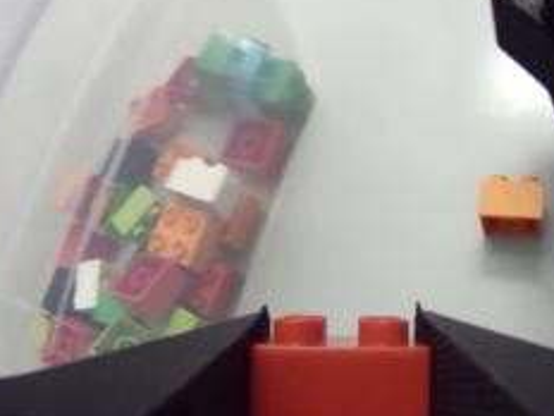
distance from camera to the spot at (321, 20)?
14.8 inches.
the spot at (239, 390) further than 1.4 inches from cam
Yes.
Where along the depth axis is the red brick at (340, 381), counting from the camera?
3.7 inches.
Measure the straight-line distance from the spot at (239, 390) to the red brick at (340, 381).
0.7 inches.
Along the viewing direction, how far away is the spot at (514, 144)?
11.0 inches.
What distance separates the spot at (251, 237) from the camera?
12.5 inches.
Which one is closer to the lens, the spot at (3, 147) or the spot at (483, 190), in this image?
The spot at (483, 190).
